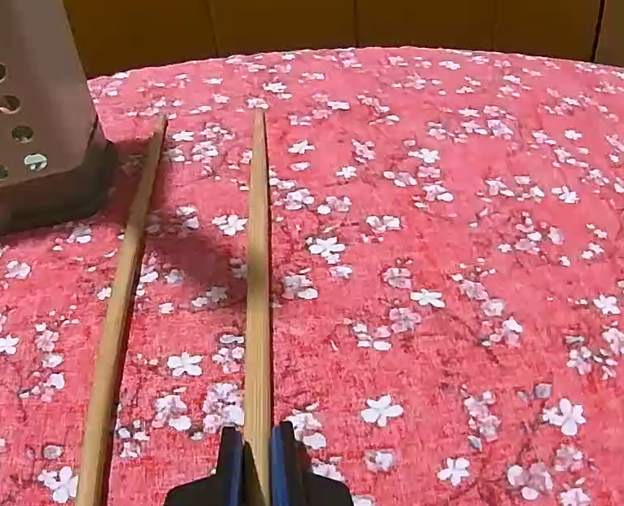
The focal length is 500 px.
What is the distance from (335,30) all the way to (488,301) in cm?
126.5

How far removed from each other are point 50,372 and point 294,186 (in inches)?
4.63

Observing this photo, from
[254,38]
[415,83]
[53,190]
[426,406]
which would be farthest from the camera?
[254,38]

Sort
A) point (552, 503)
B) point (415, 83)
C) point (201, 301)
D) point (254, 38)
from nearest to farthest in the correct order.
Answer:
point (552, 503) → point (201, 301) → point (415, 83) → point (254, 38)

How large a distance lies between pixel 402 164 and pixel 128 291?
0.12 meters

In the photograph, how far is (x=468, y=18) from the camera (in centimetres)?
127.1

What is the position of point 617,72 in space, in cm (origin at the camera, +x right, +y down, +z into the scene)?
(22.9, -14.0, 31.0)

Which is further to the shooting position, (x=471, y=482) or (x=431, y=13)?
(x=431, y=13)

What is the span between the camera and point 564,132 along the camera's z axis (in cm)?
23.9

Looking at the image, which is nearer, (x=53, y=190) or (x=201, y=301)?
(x=201, y=301)

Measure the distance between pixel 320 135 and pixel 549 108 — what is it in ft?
0.45

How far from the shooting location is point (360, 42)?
1298mm

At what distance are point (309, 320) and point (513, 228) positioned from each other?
8.9 centimetres

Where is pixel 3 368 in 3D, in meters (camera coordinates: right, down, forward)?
(-0.103, 0.037, 0.143)

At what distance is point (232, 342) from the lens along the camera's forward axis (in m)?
0.15

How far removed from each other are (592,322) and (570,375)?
26 mm

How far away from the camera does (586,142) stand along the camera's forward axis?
0.23 metres

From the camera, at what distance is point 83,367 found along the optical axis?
5.63 inches

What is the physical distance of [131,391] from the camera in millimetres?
137

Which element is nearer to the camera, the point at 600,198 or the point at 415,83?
the point at 600,198

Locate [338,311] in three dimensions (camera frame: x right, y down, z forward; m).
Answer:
(0.008, 0.018, 0.157)

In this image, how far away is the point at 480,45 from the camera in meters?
1.33

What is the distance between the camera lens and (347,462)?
0.12 m
